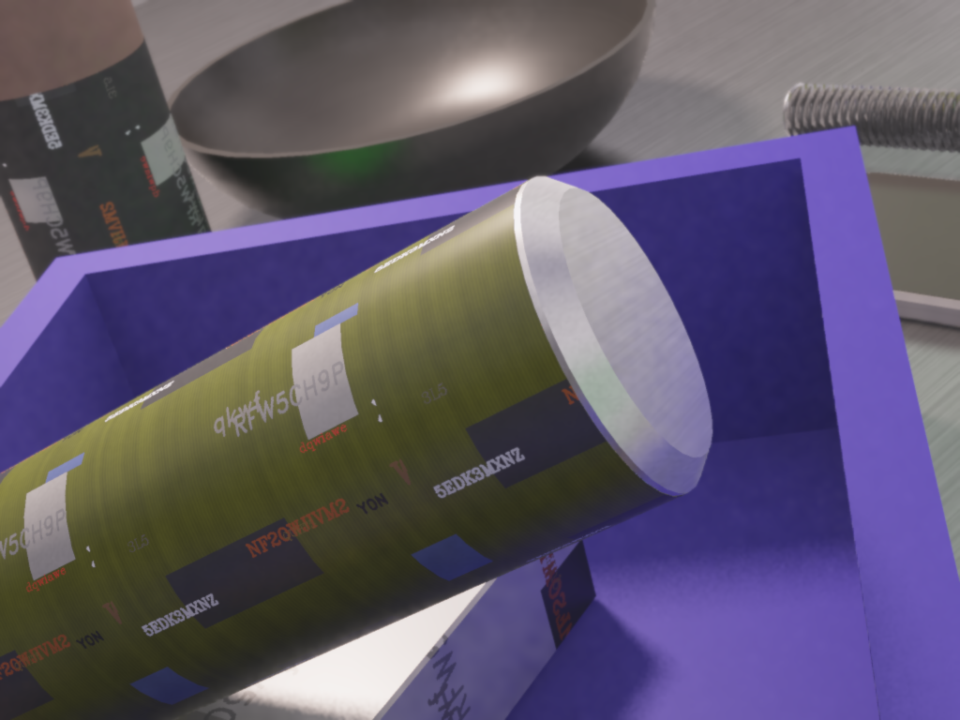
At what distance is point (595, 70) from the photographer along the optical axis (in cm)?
49.4

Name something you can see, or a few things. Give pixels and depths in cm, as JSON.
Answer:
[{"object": "bowl", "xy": [404, 90], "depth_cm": 63.0}]

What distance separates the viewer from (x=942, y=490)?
34.7 centimetres

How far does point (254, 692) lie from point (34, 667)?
0.051 meters

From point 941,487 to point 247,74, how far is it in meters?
0.359

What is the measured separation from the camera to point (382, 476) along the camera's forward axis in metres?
0.220

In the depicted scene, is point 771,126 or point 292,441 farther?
point 771,126

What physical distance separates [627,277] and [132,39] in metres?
0.285

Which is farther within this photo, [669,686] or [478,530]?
[669,686]

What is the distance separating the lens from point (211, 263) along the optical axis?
1.216 ft

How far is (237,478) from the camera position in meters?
0.229

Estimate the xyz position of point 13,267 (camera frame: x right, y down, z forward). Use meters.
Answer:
(-0.184, -0.036, 0.604)

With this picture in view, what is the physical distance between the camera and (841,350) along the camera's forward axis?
0.265 m

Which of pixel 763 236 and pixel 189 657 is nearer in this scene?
pixel 189 657

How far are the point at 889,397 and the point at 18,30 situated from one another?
0.997ft

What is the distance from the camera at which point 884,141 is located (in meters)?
0.493

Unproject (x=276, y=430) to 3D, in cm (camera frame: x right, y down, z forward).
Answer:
(-3.0, 1.1, 22.7)

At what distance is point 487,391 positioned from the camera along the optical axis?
212mm
